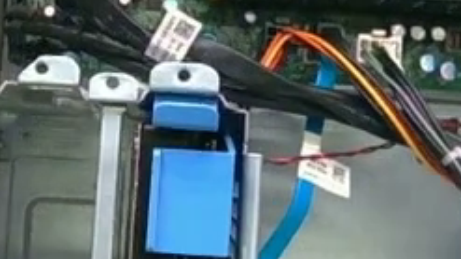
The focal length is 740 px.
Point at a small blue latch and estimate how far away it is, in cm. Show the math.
Position in the image: (191, 211)
Edge pixels: (188, 254), (194, 152)
Span in the image = √((194 - 188)² + (254 - 152)²) = 102 px
Real span ≈ 2.6 cm
Distance from the camera = focal length · real span / span in the image = 740 · 2.6 / 102 = 18.9 cm
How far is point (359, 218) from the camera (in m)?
0.345
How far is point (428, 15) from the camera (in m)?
0.326
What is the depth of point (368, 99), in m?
0.281
